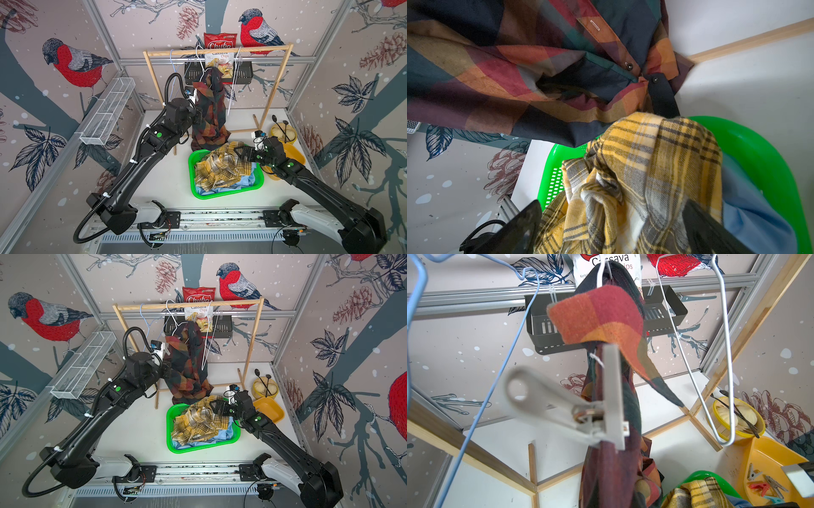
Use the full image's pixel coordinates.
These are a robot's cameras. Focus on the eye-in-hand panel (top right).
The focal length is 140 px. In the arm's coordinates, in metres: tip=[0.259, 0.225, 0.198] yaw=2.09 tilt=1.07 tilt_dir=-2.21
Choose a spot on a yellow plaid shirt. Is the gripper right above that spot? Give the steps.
Yellow plaid shirt: pixel (649, 165)
Going straight down, the gripper lands at: (646, 206)
Offset right in the image ≈ 0.013 m
Offset up in the image ≈ 0.032 m
Image right, in the arm's axes = (cos(yaw), sin(yaw)) = (cos(2.09), sin(2.09)) = (-0.496, 0.868)
Image up, in the arm's axes = (-sin(yaw), cos(yaw)) = (-0.868, -0.496)
Move = offset right × image right + offset up × image up = 0.013 × (-0.496, 0.868) + 0.032 × (-0.868, -0.496) = (-0.034, -0.005) m
New position = tip + move = (0.259, 0.225) + (-0.034, -0.005) = (0.225, 0.220) m
Distance to move = √((-0.034)² + (-0.005)²) = 0.034 m
Lined up (within 0.02 m)? 0.034 ≥ 0.02, so no
